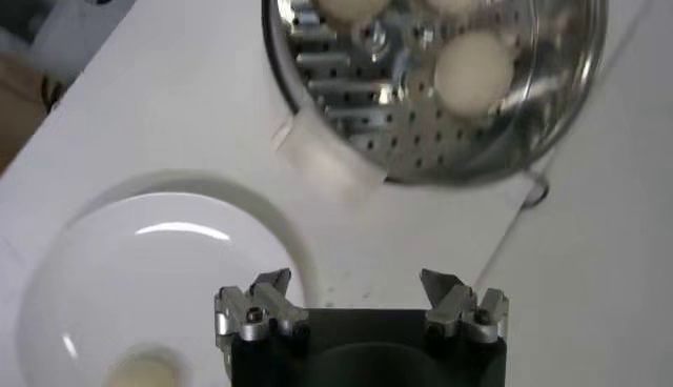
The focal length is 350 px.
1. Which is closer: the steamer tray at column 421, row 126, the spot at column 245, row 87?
the steamer tray at column 421, row 126
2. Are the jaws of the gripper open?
Yes, they are open.
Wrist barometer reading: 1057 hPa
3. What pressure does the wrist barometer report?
1057 hPa
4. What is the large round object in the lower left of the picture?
It is a white plate.
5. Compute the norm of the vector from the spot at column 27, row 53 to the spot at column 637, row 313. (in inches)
55.3in
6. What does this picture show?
A gripper with open jaws is over a white surface holding a white plate and a perforated metal steamer with pale, round bun-like items in it.
